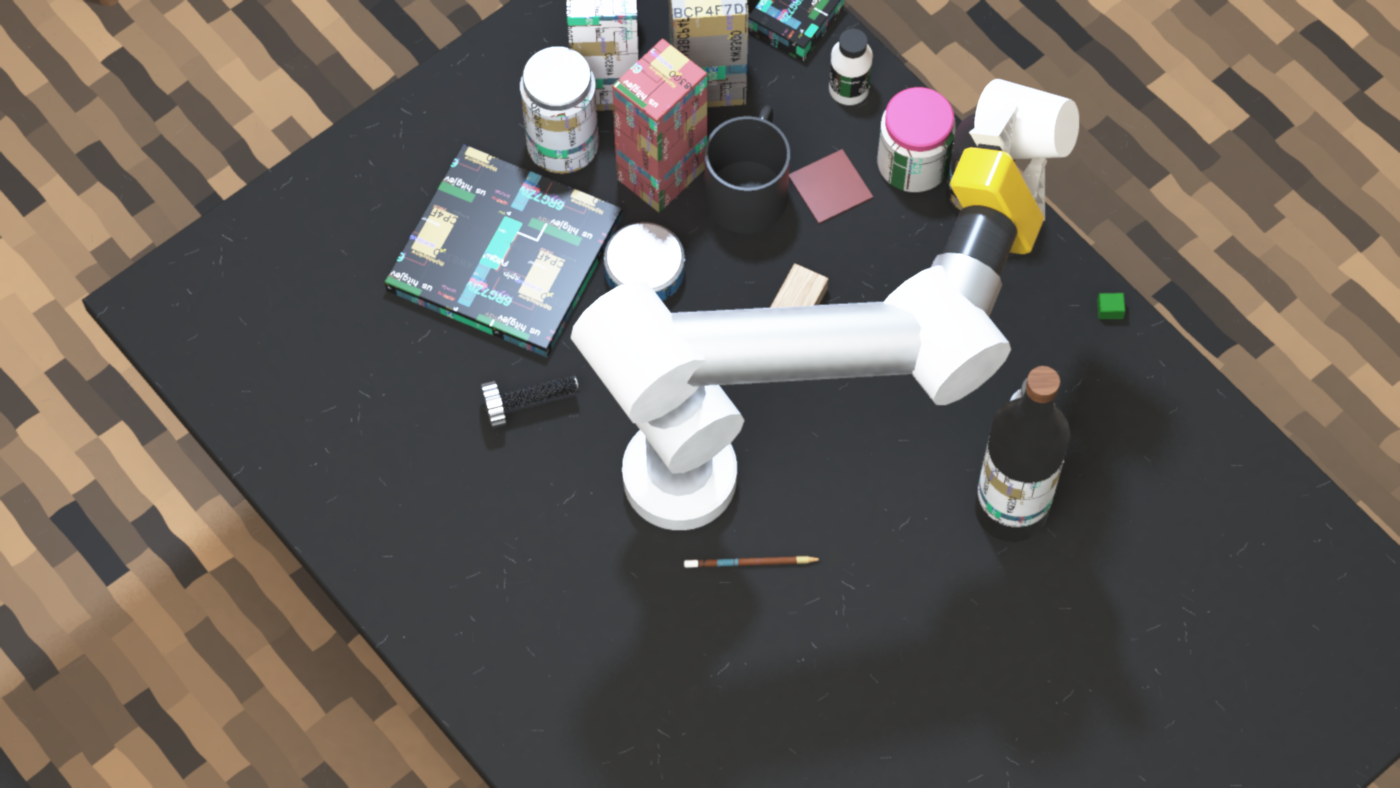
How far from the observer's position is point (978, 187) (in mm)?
2631

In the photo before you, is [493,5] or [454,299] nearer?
[454,299]

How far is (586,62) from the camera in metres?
2.951

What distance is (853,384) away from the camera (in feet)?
9.675

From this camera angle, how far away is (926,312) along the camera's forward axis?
2.596 metres

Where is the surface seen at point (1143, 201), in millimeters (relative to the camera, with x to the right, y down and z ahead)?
(592, -257, 3754)

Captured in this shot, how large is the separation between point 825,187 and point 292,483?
657mm

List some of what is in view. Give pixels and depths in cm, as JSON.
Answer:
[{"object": "jar", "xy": [916, 139], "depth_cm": 296.2}, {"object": "block", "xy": [1111, 306], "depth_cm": 296.7}]

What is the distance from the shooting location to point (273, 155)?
378.5 cm

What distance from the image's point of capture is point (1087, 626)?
9.294ft

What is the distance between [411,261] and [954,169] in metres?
0.584

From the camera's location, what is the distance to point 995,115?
2.669 meters

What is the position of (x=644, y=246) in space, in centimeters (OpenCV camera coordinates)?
(-5.9, -15.6, 298.0)

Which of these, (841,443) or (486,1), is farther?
(486,1)

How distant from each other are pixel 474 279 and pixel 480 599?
0.355 m

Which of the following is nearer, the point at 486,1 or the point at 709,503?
the point at 709,503

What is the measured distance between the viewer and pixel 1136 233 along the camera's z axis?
3733 millimetres

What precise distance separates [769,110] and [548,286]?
0.992 feet
